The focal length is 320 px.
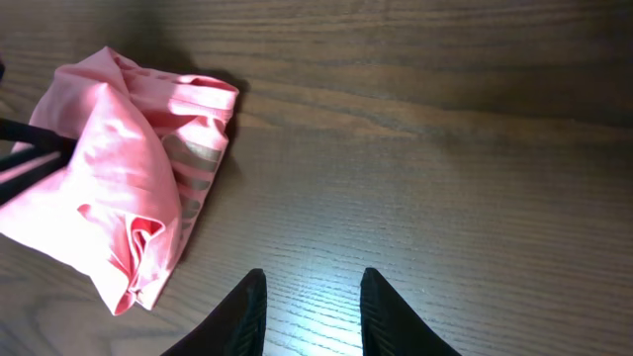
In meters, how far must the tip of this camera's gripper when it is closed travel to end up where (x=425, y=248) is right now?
0.14

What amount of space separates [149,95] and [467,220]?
261 mm

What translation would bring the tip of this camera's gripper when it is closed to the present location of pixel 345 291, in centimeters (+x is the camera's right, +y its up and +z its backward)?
(2.3, -4.7, -13.5)

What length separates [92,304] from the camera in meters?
0.31

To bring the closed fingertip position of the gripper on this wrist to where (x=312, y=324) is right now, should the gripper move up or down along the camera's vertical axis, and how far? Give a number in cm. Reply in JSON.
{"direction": "down", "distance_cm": 7.5}

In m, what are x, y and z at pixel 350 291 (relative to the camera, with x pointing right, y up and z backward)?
(0.026, -0.082, -0.229)

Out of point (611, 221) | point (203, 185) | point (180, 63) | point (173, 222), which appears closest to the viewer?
point (611, 221)

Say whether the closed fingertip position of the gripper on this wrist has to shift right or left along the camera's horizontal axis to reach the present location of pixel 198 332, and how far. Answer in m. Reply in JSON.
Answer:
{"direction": "left", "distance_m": 0.021}

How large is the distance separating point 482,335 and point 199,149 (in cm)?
24.1

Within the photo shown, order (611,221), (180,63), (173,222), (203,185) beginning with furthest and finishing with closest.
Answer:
(180,63)
(203,185)
(173,222)
(611,221)

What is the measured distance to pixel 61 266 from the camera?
1.086ft

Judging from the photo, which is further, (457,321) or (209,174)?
(209,174)

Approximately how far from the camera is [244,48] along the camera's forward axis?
0.881ft

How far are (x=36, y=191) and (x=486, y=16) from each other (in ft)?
1.09

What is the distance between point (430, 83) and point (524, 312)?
0.16 m

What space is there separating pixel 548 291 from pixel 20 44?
560mm

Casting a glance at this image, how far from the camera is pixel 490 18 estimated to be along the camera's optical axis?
20.7cm

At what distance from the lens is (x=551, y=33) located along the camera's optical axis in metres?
0.20

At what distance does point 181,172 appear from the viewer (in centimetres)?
26.1

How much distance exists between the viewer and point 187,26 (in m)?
0.29

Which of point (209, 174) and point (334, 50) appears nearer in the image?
point (334, 50)

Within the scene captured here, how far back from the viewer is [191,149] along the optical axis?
26.2cm

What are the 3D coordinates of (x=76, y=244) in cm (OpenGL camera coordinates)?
(-17.6, -5.1, -23.6)

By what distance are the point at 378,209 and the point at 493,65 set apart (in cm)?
11.9

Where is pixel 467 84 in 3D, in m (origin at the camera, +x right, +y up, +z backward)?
(0.101, 0.061, -0.210)

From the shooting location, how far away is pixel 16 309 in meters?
0.35

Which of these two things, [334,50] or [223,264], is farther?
[223,264]
